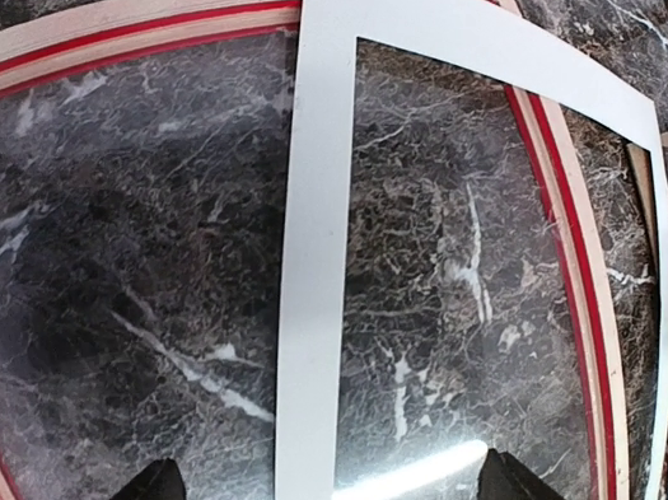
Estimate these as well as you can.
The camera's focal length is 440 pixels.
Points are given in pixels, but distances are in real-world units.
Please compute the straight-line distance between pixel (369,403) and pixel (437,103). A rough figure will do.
about 15 cm
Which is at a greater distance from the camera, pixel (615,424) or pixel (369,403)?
pixel (615,424)
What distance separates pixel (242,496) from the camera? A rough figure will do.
about 16 cm
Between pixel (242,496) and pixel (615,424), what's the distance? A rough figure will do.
about 22 cm
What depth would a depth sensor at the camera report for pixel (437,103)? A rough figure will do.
about 21 cm
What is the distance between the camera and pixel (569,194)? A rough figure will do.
about 22 cm
